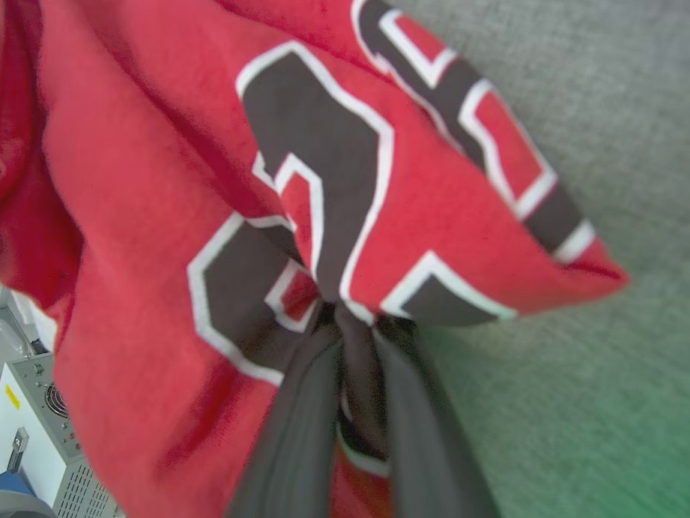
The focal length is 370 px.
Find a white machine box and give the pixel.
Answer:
(36,419)

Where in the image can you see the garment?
(140, 217)

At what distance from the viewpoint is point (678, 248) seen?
0.061 meters

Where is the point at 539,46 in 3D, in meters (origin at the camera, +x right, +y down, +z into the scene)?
(0.038, -0.041, 0.069)

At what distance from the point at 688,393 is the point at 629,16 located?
69 mm

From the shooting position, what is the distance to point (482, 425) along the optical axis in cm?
8.4

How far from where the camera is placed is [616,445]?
0.229ft

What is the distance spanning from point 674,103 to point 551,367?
0.177ft

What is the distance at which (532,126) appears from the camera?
0.071 metres

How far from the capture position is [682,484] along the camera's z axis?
65 mm

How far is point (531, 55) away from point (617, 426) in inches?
2.95

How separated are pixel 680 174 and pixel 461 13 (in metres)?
0.054

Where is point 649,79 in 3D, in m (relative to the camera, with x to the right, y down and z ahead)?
(0.054, -0.032, 0.061)

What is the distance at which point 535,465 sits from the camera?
0.078m

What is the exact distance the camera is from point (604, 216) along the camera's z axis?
0.066 metres

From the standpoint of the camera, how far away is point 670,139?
61 mm
